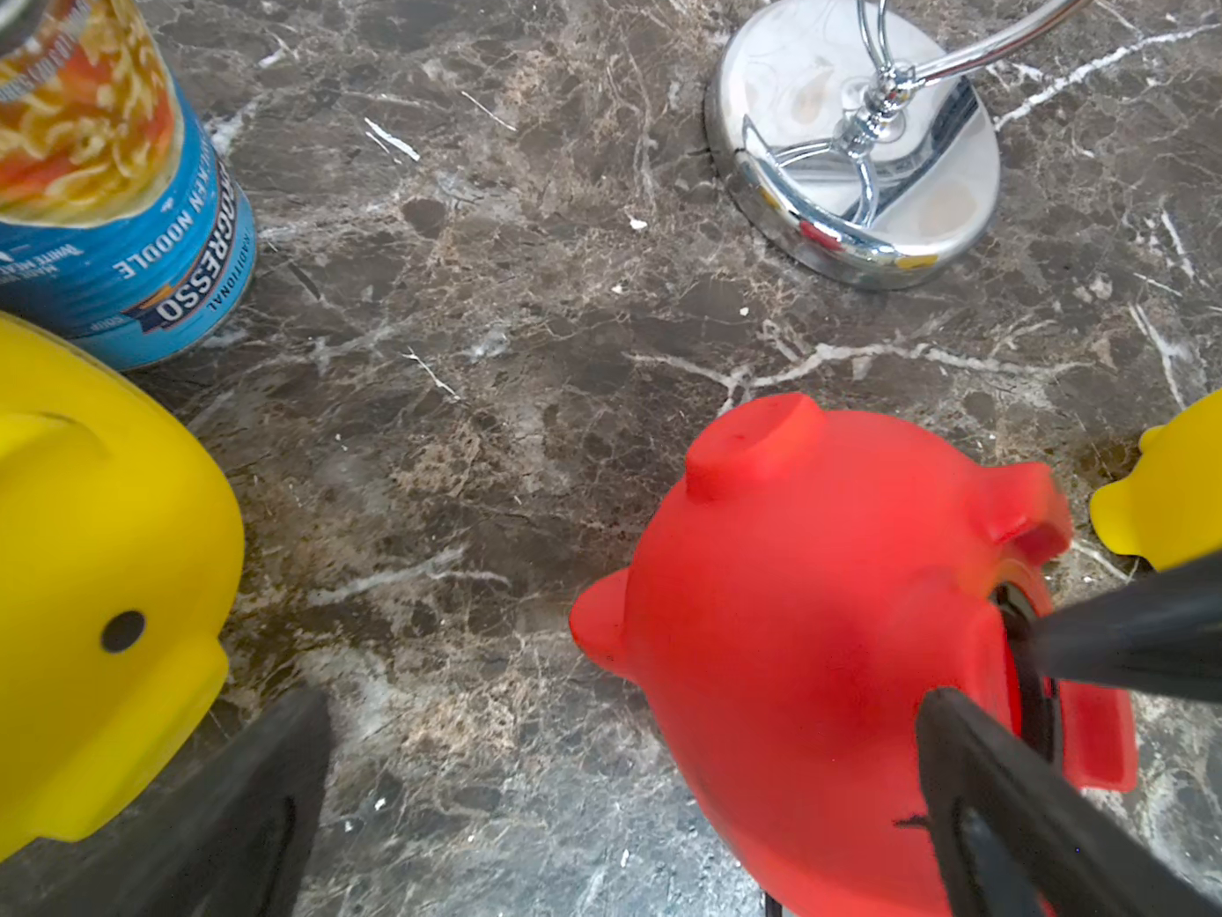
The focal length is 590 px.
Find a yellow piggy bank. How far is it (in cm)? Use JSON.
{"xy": [13, 536], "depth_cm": 9.6}
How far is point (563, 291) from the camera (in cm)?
23.4
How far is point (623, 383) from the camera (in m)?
0.228
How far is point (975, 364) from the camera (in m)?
0.269
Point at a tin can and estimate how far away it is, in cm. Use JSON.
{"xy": [2, 158], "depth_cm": 11.7}
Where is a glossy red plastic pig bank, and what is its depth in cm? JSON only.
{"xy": [841, 555], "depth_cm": 11.7}
